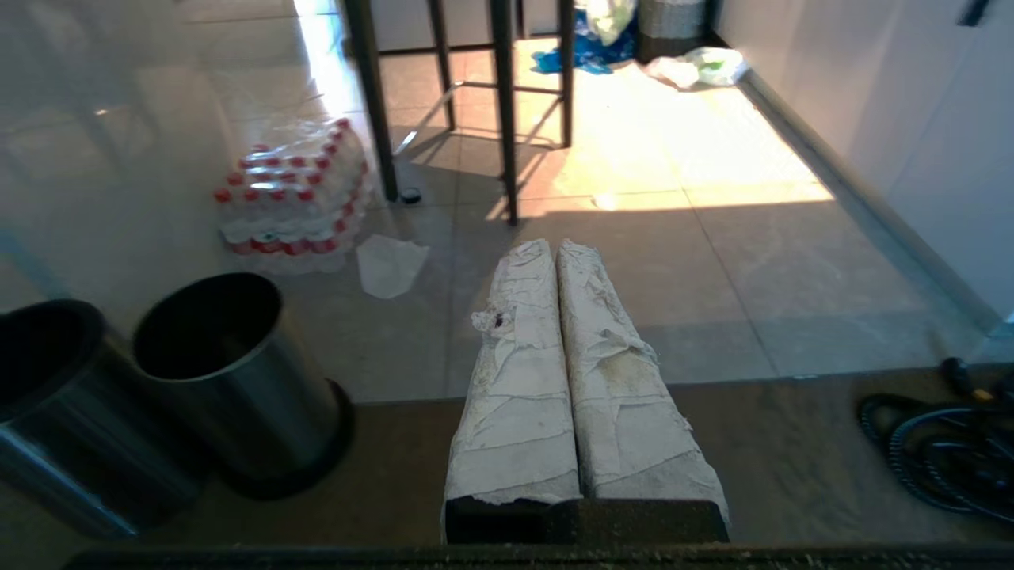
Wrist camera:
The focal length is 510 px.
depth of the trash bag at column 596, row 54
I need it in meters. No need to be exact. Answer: Roughly 2.01 m.
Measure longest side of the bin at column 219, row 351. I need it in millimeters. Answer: around 360 mm
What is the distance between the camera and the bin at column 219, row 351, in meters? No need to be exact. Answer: The bin at column 219, row 351 sits about 0.81 m away.
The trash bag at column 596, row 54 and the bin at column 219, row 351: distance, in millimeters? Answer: Roughly 1767 mm in a straight line.
